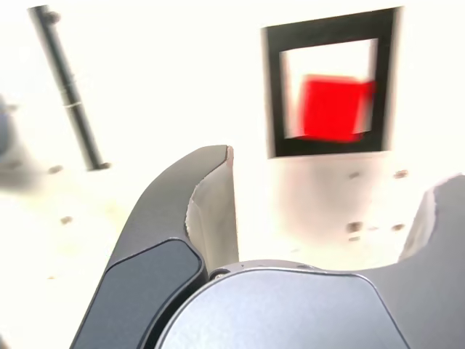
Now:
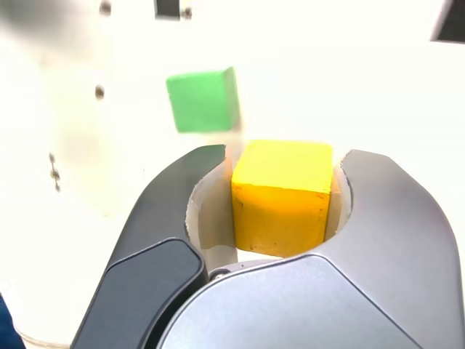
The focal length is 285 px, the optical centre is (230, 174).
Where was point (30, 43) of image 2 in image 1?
[13, 196]
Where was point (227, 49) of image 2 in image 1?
[142, 182]
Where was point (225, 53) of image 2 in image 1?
[141, 184]
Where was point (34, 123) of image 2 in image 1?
[27, 245]
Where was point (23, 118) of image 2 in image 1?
[18, 244]
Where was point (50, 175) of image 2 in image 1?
[46, 279]
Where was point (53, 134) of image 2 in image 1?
[41, 251]
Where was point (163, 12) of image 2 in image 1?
[93, 166]
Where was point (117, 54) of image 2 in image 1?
[71, 195]
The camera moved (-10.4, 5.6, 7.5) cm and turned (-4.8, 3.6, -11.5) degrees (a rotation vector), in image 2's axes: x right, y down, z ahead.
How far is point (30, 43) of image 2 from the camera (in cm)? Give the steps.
Same point in image 1: (13, 196)
Lens distortion: small
Corrected for the turn = (13, 196) rotated by (4.8, -3.6, 11.5) degrees = (-15, 125)
Parallax in y = 125 - 43 = 82 px
Pixels from centre = 125 - 174 = -49 px
Depth = (focal length * move down - pixels from centre * move ahead) / parallax = (285 * 5.6 - (-49) * 7.5) / 82 = (1596 - (-367.5)) / 82 = 1963.5 / 82 = 23.9 cm
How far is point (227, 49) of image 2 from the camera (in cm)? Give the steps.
Same point in image 1: (142, 182)
Lens distortion: small
Corrected for the turn = (142, 182) rotated by (4.8, -3.6, 11.5) degrees = (124, 138)
Parallax in x = 124 - 227 = -103 px
Pixels from centre = 124 - 230 = -106 px
Depth = (focal length * move right - pixels from centre * move ahead) / parallax = (285 * (-10.4) - (-106) * 7.5) / (-103) = (-2964 - (-795)) / (-103) = -2169 / (-103) = 21.1 cm
